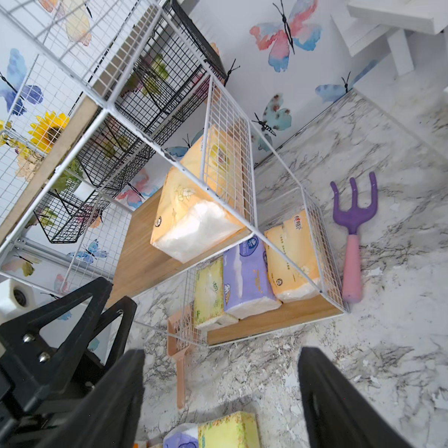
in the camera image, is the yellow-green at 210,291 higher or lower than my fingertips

The yellow-green at 210,291 is higher in the camera image.

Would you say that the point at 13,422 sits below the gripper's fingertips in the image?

Yes.

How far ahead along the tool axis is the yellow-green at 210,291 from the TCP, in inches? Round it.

Estimated 14 in.

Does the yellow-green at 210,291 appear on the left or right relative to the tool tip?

left

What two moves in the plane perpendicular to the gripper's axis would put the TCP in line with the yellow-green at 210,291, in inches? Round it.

You'd move 1 in left and 10 in down.

